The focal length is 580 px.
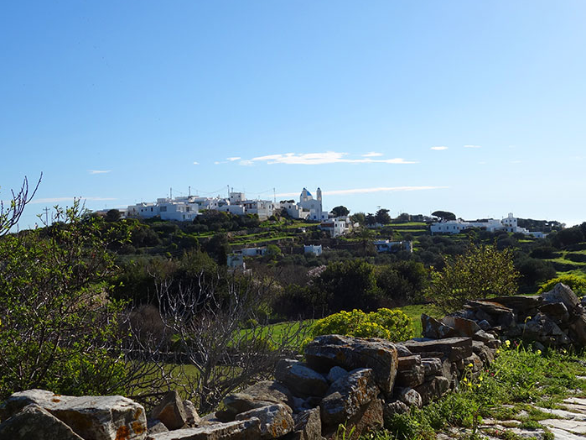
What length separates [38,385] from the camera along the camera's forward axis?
609 cm

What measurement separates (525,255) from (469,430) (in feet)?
98.1

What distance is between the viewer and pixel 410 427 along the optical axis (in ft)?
16.5

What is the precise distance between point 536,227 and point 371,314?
77.1 m

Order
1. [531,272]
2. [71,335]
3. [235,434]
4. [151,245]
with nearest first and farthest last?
1. [235,434]
2. [71,335]
3. [531,272]
4. [151,245]

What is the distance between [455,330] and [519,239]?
49000mm

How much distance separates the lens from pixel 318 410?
4.42 m

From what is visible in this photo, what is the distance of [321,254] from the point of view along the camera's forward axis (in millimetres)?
45058

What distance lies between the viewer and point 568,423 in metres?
5.67

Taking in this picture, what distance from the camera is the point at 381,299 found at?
26.8m

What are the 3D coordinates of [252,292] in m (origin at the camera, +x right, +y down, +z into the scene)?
(-0.85, 1.56, 12.37)

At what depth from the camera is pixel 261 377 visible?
8407 millimetres

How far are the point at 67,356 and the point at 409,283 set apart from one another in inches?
938

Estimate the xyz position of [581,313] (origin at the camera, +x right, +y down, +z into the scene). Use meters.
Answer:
(4.95, 1.61, 9.74)

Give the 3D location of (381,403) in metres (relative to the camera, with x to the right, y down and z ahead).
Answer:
(0.81, 1.67, 5.22)

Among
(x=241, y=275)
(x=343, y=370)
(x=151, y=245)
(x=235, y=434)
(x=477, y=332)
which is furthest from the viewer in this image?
(x=151, y=245)

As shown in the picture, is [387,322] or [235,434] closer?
[235,434]

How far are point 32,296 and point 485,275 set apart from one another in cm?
1079

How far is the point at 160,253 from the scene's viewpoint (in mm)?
34606

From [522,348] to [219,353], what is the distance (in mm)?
4705

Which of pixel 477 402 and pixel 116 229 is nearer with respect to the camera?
pixel 477 402

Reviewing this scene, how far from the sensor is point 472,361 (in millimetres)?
7108

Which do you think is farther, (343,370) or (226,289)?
(226,289)
